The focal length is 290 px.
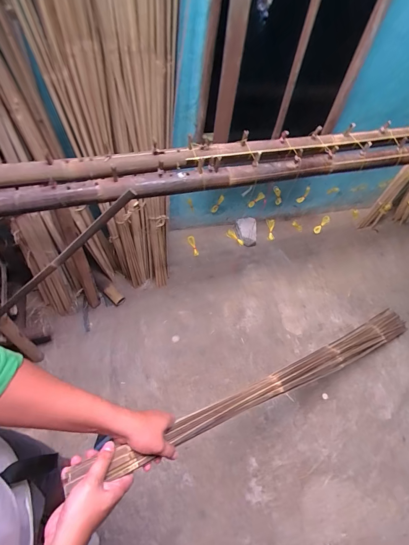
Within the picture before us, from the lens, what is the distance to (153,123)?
1.268 metres

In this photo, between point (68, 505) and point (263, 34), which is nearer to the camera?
point (68, 505)

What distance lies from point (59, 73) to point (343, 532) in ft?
6.517

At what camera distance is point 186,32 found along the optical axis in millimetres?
1104

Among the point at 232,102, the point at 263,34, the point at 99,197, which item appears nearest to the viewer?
the point at 99,197

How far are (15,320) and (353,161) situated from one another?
156.5 centimetres

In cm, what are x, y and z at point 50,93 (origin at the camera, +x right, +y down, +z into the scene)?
(-51.4, -59.5, 96.3)

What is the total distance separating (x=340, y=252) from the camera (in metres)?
2.002

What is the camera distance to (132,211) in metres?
1.272

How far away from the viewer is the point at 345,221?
6.935 feet

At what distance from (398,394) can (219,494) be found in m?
1.066

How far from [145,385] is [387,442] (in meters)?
1.223

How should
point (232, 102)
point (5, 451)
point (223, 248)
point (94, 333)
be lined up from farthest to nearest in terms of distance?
point (223, 248)
point (94, 333)
point (232, 102)
point (5, 451)

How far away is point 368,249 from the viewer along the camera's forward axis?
6.741 ft

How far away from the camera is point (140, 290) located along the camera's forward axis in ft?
5.220

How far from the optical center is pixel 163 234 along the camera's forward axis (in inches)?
54.82

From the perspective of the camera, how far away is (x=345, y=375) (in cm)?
156.5

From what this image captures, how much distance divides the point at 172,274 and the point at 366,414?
1.256m

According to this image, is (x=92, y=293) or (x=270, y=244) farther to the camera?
(x=270, y=244)

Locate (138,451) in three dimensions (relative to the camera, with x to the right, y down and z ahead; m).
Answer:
(-0.112, 0.305, 0.491)

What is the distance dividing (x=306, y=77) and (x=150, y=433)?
1393 millimetres

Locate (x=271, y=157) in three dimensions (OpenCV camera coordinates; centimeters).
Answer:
(23.4, -40.2, 100.9)

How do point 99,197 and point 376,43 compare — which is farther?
point 376,43
